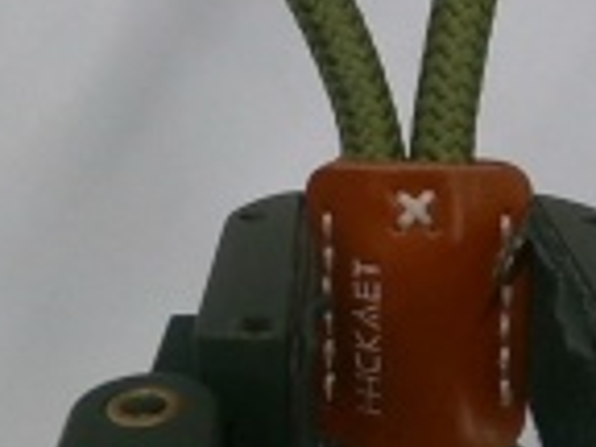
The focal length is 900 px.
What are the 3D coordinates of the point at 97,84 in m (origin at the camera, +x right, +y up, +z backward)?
(-0.061, 0.042, -0.283)

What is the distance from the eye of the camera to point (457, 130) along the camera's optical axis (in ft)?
0.310

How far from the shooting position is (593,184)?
0.273 metres

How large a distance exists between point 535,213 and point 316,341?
29 mm

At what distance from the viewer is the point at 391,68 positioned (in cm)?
28.4

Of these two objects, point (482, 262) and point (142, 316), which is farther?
point (142, 316)

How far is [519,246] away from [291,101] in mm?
192

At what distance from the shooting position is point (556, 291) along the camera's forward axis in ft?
0.286

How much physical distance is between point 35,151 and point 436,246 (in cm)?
20.9

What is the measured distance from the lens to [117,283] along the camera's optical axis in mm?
267

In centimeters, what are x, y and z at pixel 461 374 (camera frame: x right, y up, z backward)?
(1.7, -1.6, -9.3)

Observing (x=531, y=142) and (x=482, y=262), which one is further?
(x=531, y=142)

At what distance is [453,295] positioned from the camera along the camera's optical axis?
92mm

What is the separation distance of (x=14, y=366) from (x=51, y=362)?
11mm

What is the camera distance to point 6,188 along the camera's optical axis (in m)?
0.275

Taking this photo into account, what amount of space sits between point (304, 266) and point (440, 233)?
0.048 feet

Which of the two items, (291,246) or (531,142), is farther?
(531,142)

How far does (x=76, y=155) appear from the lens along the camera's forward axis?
0.277 meters

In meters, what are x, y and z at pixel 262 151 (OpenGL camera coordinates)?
(-0.010, 0.022, -0.277)

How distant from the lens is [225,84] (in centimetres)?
28.3

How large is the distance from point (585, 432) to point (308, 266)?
0.107 ft
